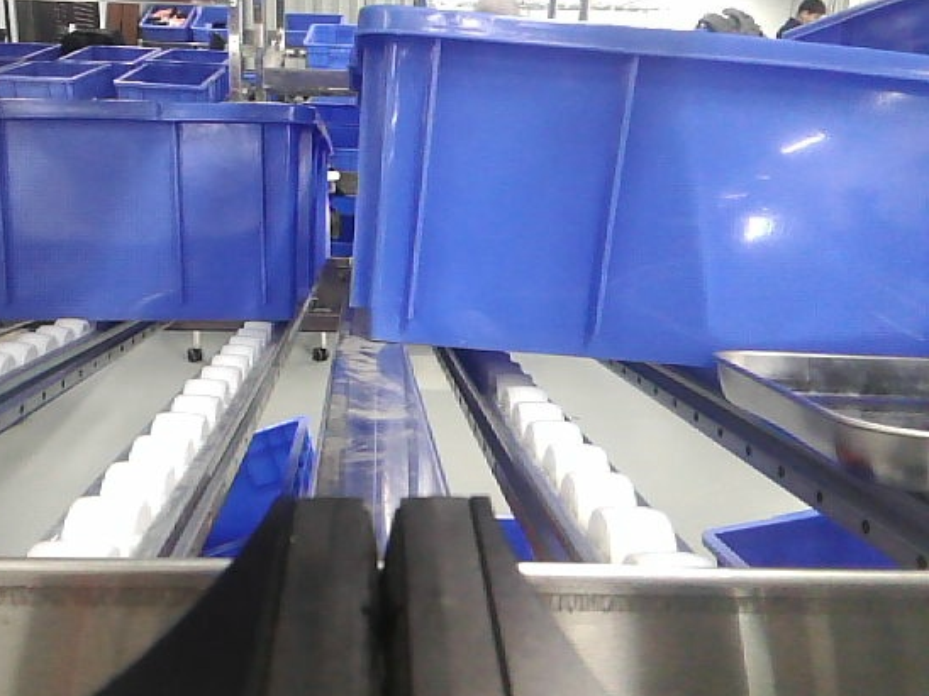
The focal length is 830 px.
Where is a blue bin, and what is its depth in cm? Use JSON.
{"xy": [643, 193], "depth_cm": 44.3}
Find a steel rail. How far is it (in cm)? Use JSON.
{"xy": [48, 647], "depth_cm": 18.0}
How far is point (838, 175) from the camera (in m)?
0.45
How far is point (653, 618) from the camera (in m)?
0.18
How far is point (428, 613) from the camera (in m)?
0.08
